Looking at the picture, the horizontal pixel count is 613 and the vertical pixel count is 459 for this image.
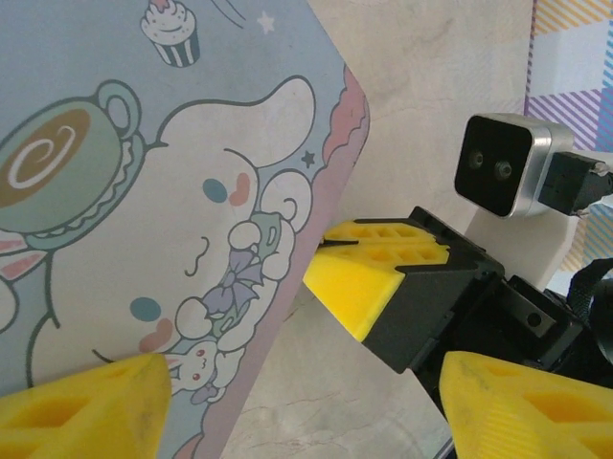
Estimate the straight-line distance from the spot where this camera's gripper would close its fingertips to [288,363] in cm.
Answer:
15.3

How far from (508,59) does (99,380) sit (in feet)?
1.75

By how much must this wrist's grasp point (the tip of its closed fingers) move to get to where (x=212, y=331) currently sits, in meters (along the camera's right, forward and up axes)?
(-0.024, 0.007, 0.008)

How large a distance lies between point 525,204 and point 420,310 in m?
0.07

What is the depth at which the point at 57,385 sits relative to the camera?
72mm

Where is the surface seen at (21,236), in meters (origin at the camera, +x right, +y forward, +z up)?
(-0.051, 0.068, -0.001)

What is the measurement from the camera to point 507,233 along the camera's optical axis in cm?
18.0

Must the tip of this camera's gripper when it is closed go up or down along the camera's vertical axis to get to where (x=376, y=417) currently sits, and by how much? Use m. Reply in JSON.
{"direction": "down", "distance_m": 0.126}

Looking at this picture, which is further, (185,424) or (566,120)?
(566,120)

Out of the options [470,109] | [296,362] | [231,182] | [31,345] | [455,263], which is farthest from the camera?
[470,109]

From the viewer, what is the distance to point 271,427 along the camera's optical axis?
0.23 metres

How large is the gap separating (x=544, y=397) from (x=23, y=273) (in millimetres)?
100

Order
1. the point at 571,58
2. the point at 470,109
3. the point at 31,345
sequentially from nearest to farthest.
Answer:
the point at 31,345
the point at 470,109
the point at 571,58

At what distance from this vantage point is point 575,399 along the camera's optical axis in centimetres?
6.9

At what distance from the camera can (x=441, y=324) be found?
0.17 meters

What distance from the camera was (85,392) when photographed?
0.07m

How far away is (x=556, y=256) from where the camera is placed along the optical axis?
6.39 inches

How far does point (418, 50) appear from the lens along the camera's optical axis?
0.30 meters

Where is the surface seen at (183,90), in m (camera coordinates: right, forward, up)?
(-0.026, 0.083, 0.031)

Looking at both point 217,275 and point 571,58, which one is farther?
point 571,58

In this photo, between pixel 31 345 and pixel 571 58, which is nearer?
pixel 31 345

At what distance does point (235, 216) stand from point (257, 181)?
11mm

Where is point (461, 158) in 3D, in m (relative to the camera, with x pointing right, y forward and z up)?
(0.081, 0.191, 0.037)

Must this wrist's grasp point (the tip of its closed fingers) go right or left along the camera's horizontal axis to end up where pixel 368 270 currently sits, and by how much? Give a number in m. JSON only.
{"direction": "right", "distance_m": 0.025}

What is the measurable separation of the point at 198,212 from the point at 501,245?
0.15m

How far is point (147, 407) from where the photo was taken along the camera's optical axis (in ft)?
0.26
